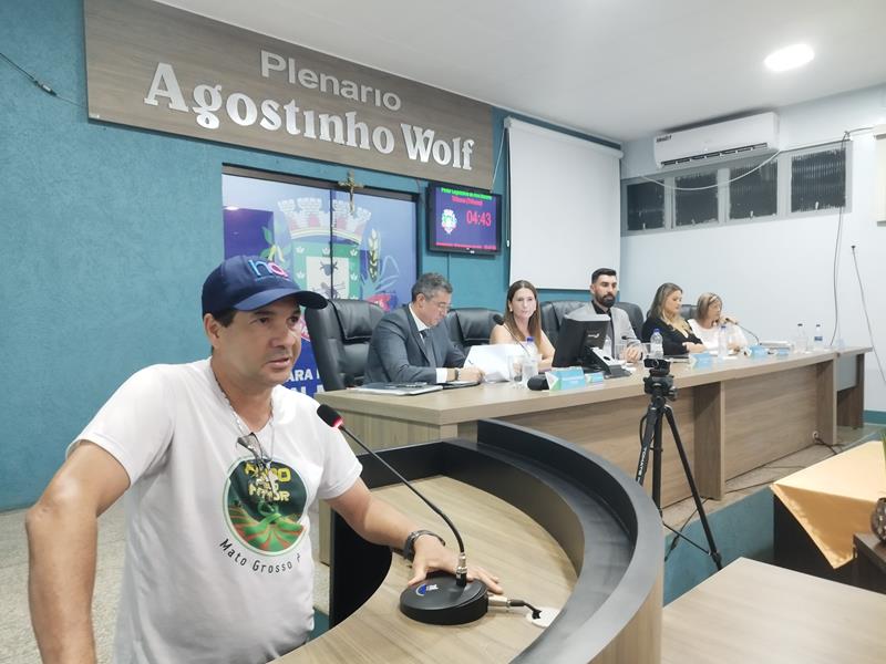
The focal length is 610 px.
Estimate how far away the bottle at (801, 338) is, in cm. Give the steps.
Edge pixels: (800, 322), (800, 352)
True size across the view ≈ 26.0 cm
Size in the image = 352 − 322 = 30 px
Depth = focal length × true size ÷ size in the image = 610 × 26.0 ÷ 30 = 528.7 cm
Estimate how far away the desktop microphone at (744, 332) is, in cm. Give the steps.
Edge pixels: (723, 317), (758, 342)
True size across the view ≈ 34.8 cm
Size in the image = √((758 − 723)² + (342 − 317)²) = 43 px
Depth = focal length × true size ÷ size in the image = 610 × 34.8 ÷ 43 = 493.7 cm
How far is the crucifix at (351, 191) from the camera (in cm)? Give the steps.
Edge pixels: (350, 170), (351, 214)
True size across the view ≈ 36.0 cm
Size in the image = √((351 − 350)² + (214 − 170)²) = 44 px
Depth = focal length × true size ÷ size in the image = 610 × 36.0 ÷ 44 = 499.1 cm
